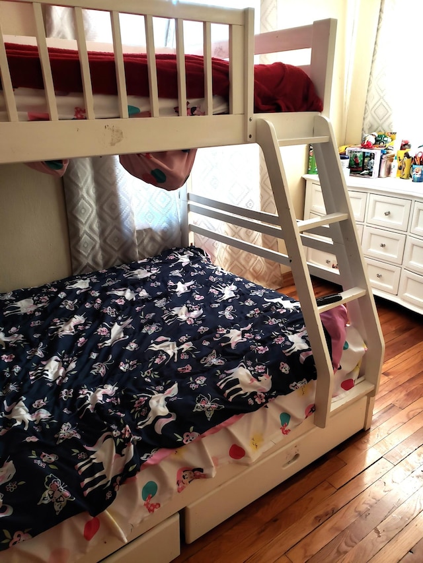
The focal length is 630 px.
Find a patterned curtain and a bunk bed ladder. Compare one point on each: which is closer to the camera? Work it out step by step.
Patterned curtain: at (111, 189), depth: about 325.7 cm
Bunk bed ladder: at (338, 247), depth: about 260.6 cm
Compare the depths: 260.6 < 325.7
Closer: bunk bed ladder
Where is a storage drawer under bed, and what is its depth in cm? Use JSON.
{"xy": [271, 471], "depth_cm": 242.8}
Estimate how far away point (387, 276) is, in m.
3.754
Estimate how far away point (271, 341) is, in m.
2.540
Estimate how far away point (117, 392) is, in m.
2.270
